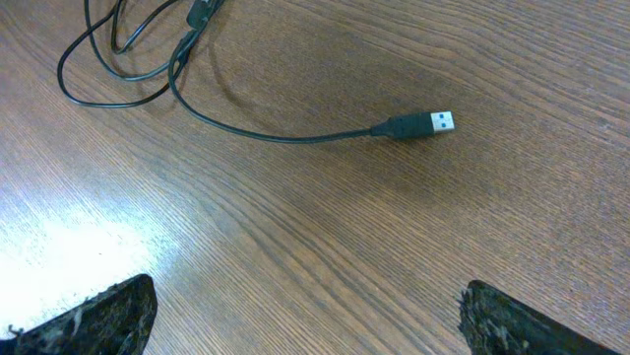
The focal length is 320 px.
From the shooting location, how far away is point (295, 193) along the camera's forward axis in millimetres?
215

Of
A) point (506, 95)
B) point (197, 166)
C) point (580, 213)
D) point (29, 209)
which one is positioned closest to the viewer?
point (580, 213)

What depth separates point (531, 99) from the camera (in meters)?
0.185

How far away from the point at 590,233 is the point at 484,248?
5.0 cm

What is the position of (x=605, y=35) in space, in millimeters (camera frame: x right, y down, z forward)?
(168, -81, 181)

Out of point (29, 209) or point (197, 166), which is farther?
point (29, 209)

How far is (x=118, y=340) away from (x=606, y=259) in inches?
8.18

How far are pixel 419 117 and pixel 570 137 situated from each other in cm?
8.0

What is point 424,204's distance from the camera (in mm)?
188

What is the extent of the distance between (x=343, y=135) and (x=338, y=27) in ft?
0.288

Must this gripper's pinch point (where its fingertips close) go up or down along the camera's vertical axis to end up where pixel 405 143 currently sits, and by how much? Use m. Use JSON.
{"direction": "up", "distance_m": 0.056}

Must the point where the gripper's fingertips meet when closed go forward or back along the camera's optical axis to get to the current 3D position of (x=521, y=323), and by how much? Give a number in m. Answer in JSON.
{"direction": "back", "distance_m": 0.025}

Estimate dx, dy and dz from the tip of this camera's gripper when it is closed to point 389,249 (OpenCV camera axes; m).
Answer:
(0.045, 0.008, 0.093)

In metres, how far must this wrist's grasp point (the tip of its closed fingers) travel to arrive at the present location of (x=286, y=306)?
0.114

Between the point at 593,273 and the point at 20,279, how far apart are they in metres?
0.410

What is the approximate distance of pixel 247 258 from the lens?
0.214 m

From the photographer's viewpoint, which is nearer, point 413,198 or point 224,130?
point 413,198

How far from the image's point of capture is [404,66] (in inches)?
8.43

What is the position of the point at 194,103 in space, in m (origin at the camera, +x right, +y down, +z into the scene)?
(-0.097, -0.061, 0.263)

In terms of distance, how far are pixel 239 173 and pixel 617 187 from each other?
8.68 inches

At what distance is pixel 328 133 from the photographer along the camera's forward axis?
8.62 inches

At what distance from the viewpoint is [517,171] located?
6.99 inches

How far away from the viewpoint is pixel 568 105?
0.584ft

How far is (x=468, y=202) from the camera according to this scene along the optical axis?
18.1 cm

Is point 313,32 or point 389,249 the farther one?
point 313,32

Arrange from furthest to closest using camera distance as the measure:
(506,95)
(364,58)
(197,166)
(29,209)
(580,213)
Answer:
(29,209)
(197,166)
(364,58)
(506,95)
(580,213)

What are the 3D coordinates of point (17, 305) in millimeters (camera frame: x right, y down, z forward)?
(-248, 107, 267)
